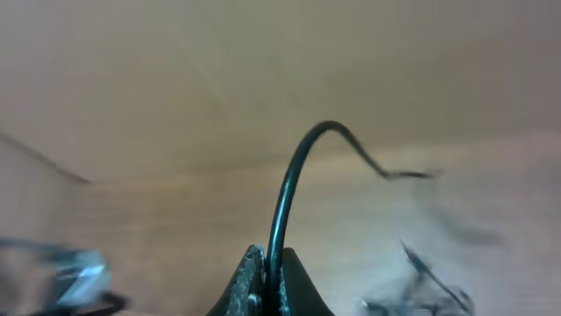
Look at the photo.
Q: From where the camera is, is the spot at x=58, y=181 the more distant one compared to the spot at x=62, y=152?
A: yes
Q: Quick one: the spot at x=28, y=170 or the spot at x=145, y=106, which is farther out from the camera?
A: spot at x=28, y=170
Q: I'd like the distance from the camera to the spot at x=455, y=178. Report lengths in metres. Just the number.
A: 0.557
Q: What's the camera depth reading for the spot at x=453, y=82 (metres)? Just the number.
A: 0.509
